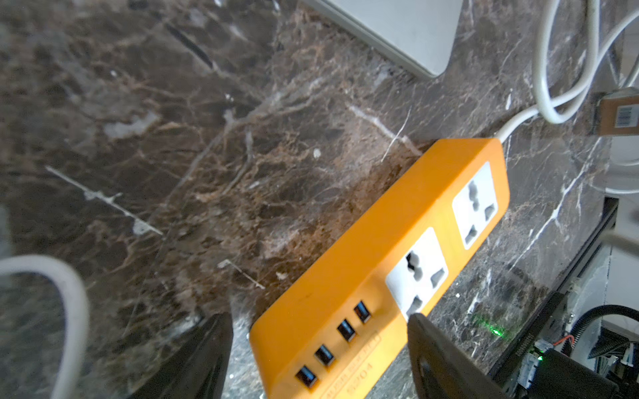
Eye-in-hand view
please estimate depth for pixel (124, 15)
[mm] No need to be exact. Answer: About 68 millimeters from the camera.
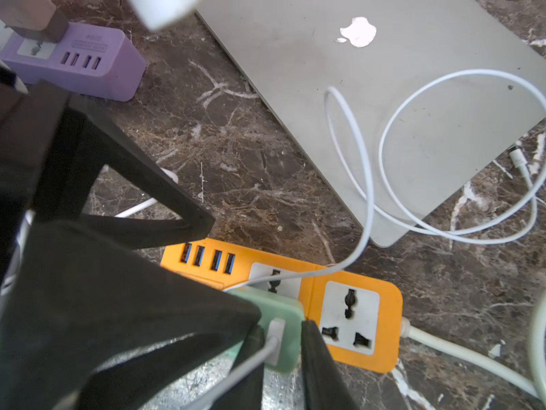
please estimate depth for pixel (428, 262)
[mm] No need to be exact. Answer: About 171 millimeters from the camera.
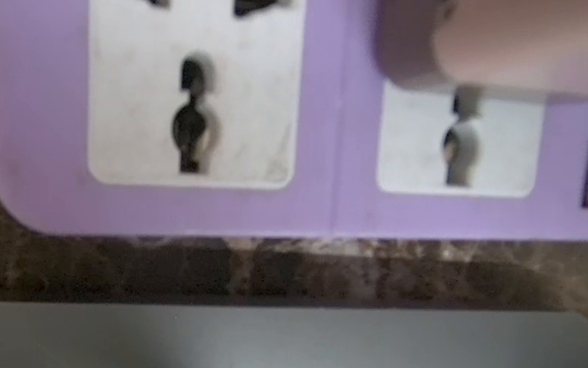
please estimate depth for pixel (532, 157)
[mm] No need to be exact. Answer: About 111 millimeters from the camera.
